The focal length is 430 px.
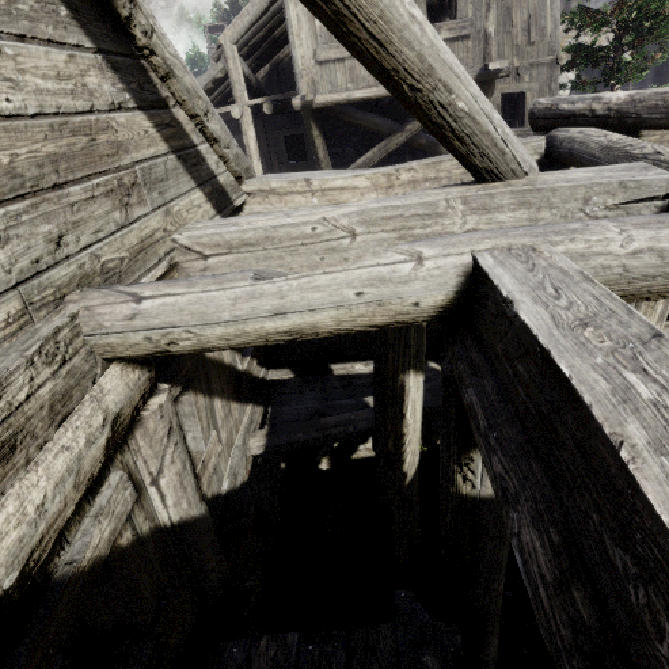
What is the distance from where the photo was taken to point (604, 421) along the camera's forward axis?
113 centimetres

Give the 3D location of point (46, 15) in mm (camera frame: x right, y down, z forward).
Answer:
(-1661, -1845, 2670)

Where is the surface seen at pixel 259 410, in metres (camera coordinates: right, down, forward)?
(-1.16, 1.20, 6.85)

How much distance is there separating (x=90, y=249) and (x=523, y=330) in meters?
2.52

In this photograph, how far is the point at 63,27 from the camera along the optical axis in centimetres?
280

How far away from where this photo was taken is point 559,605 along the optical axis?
1219 mm

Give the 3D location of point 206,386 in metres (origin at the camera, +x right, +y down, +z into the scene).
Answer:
(-1.36, 0.56, 4.71)

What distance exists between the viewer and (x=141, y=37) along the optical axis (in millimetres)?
3581

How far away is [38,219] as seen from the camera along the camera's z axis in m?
2.38

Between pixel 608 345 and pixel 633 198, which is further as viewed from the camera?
pixel 633 198

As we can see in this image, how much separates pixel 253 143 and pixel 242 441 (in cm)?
1100

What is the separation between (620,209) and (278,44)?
663 inches

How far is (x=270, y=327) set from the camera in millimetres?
2350

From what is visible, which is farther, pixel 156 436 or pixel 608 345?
pixel 156 436

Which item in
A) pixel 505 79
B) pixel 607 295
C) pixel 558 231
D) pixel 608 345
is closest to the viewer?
pixel 608 345

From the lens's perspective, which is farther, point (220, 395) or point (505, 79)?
point (505, 79)

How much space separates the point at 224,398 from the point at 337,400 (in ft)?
6.01

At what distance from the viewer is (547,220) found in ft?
11.5

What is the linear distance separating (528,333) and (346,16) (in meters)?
2.21

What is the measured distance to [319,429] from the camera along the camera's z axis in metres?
5.97

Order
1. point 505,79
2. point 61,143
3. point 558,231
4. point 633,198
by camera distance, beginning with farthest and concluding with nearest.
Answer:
point 505,79
point 633,198
point 61,143
point 558,231

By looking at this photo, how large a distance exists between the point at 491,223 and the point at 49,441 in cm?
334

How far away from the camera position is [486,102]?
3.22 meters
